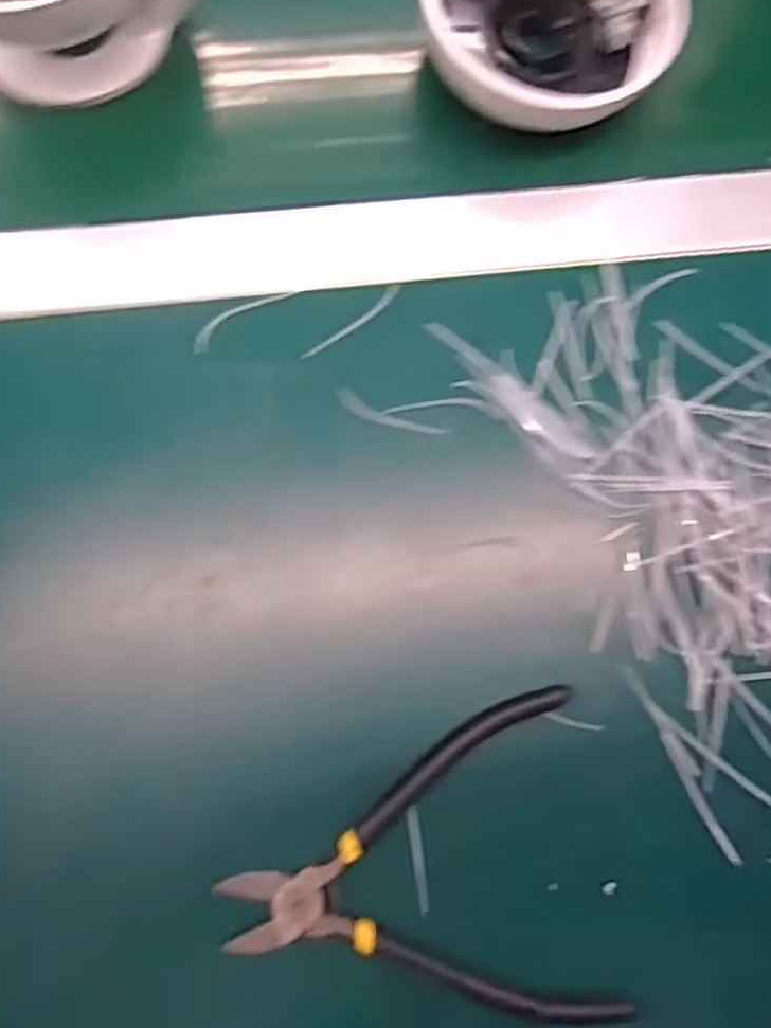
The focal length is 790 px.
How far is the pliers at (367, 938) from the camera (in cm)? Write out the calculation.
Edges: (214, 890), (636, 1014)
Real size parallel to the image plane ≈ 16.5 cm
Apparent size = √((636 − 214)² + (1014 − 890)²) = 440 px
Distance = focal length × real size / apparent size = 790 × 16.5 / 440 = 29.6 cm
